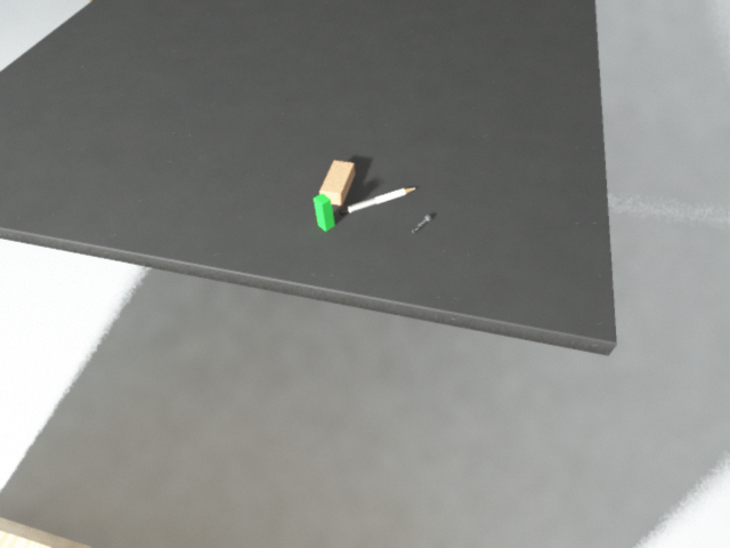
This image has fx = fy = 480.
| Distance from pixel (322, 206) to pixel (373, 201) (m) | 0.091 |
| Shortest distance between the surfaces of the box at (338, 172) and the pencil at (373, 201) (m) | 0.011 |
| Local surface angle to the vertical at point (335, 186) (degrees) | 89 |
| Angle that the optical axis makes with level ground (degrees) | 53 |
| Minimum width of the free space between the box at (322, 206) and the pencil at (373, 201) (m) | 0.018 |
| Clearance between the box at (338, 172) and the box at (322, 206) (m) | 0.032 |
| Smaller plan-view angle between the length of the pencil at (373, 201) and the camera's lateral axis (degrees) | 22 |
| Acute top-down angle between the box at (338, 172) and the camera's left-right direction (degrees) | 75 |
